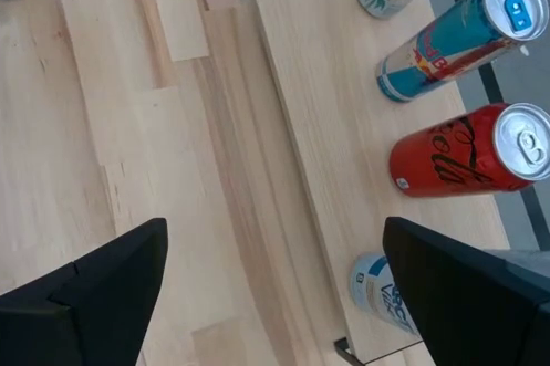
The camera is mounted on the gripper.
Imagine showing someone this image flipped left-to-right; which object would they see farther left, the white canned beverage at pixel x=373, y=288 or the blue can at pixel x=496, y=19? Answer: The blue can.
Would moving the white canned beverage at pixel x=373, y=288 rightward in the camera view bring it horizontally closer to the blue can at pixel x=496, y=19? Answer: Yes.
